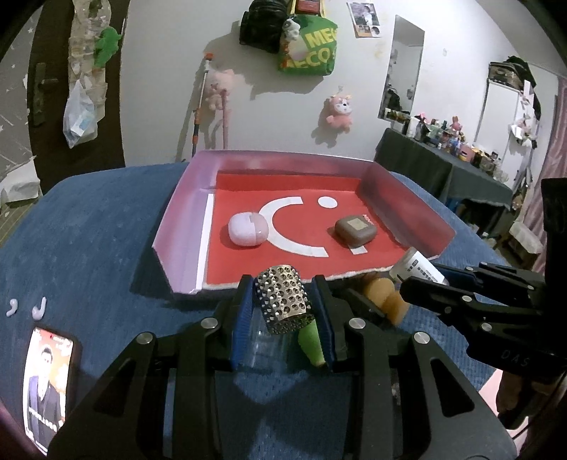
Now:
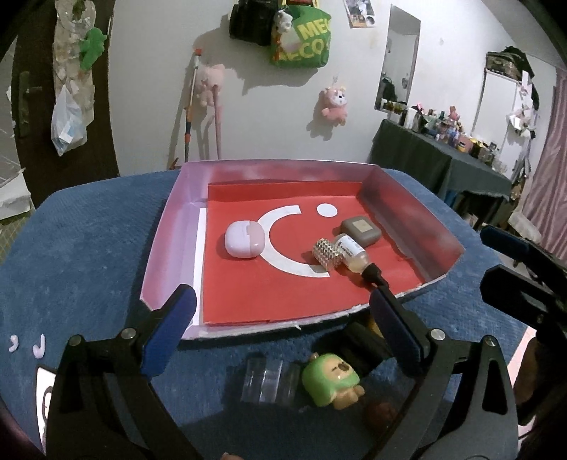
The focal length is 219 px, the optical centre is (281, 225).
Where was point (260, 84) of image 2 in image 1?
[268, 90]
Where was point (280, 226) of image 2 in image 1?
[282, 214]
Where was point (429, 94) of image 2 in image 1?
[433, 105]
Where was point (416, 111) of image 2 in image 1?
[419, 121]
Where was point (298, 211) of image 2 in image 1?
[300, 202]
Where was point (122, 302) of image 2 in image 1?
[129, 268]
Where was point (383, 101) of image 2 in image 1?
[387, 110]
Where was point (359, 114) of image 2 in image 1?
[363, 122]
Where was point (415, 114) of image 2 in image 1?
[417, 123]
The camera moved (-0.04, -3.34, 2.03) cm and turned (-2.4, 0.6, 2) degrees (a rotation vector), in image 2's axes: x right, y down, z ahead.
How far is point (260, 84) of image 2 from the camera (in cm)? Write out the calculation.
Same point in image 1: (268, 90)
Lens distortion: too large to triangulate
Depth ~ 107.7 cm
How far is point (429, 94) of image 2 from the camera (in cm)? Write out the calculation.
Same point in image 1: (433, 105)
Lens distortion: too large to triangulate
Depth ~ 119.6 cm
